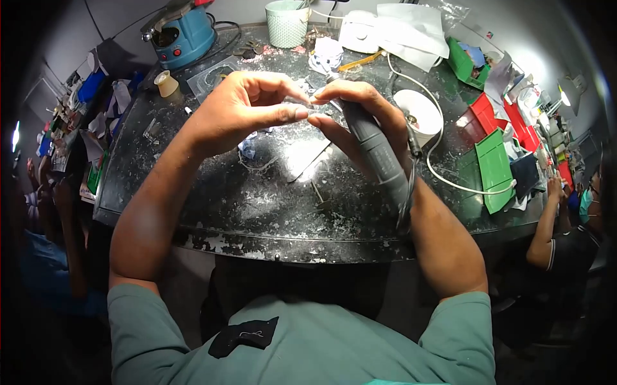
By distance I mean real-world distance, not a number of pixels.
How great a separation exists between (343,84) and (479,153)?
0.397 meters

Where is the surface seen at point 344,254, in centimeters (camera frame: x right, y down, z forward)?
(4.2, 9.1, 26.0)

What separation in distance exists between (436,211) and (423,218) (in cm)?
2.1

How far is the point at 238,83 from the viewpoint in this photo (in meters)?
0.155

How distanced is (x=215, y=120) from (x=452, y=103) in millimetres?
520

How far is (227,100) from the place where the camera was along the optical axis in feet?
0.501

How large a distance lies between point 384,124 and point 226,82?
0.153 meters

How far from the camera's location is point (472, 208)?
0.971 ft

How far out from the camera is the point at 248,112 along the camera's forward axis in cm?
15.7

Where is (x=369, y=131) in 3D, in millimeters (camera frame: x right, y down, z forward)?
(49, -50, 163)

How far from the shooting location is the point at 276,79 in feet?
0.557

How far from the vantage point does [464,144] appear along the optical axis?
1.110ft

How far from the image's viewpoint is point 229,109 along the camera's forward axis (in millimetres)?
153

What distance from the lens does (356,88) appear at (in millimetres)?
147

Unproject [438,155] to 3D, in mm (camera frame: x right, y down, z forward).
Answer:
(237, -62, 321)

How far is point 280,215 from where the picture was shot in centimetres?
26.8

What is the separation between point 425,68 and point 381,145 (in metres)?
0.419
